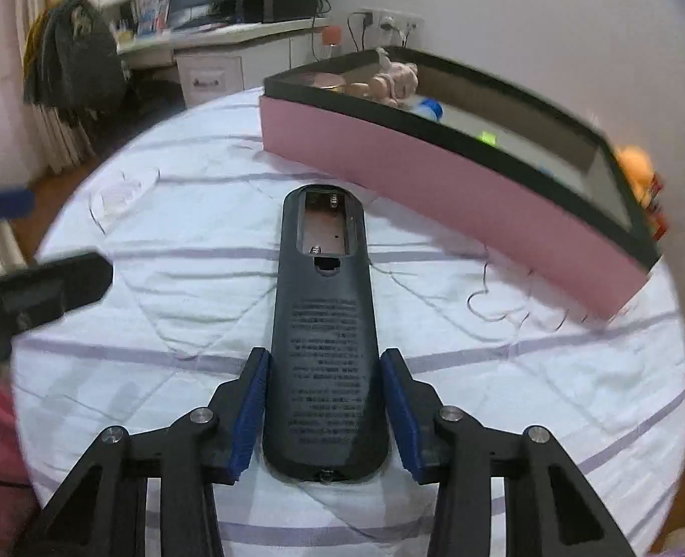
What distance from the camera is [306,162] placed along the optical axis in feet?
0.679

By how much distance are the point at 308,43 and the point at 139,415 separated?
3.990 feet

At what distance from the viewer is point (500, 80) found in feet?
0.872

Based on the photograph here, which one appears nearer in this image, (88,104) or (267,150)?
(267,150)

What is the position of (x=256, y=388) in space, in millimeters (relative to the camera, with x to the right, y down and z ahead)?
(-28, 36, 93)

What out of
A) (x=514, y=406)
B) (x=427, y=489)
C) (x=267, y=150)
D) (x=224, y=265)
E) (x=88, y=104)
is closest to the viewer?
(x=427, y=489)

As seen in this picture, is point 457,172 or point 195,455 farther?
point 457,172

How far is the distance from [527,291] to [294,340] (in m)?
0.130

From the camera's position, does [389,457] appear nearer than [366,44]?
Yes

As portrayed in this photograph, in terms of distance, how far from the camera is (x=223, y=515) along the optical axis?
7.7 centimetres

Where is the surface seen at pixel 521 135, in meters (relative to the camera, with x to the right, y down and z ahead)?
(0.208, -0.162, 0.286)

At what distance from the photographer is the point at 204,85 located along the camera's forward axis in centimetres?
78.1

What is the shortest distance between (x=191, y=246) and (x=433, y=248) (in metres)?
0.131

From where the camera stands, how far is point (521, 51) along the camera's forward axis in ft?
2.290

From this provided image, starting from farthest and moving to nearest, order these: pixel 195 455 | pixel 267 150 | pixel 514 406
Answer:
1. pixel 267 150
2. pixel 514 406
3. pixel 195 455

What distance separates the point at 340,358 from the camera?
111 millimetres

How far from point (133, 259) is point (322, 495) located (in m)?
0.146

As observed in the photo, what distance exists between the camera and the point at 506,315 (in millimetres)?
141

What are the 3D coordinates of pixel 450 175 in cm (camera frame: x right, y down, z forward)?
(6.1, -5.7, 15.8)

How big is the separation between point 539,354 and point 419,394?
8.4cm

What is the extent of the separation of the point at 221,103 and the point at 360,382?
306mm

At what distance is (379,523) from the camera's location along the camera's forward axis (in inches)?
3.21

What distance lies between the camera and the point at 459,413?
0.077 m
